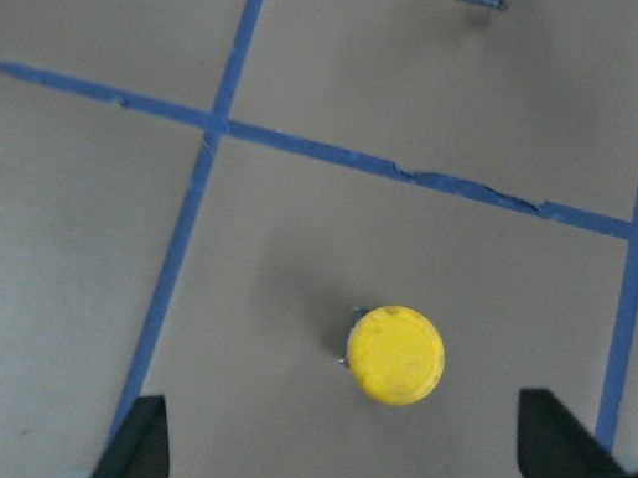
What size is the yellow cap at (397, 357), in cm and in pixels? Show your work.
True size ≈ 3.8 cm
Endpoints: (369, 314), (423, 396)
Size in pixels = sqrt((423 - 369)^2 + (396 - 314)^2) = 98 px
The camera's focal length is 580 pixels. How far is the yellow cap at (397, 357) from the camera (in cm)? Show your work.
Distance from the camera = focal length * true size / size in pixels = 580 * 3.8 / 98 = 22.5 cm
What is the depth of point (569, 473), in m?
0.118
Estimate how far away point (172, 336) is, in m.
0.314
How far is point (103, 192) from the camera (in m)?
0.332
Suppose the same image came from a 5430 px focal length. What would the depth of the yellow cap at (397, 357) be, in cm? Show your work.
Distance from the camera = focal length * true size / size in pixels = 5430 * 3.8 / 98 = 210.6 cm
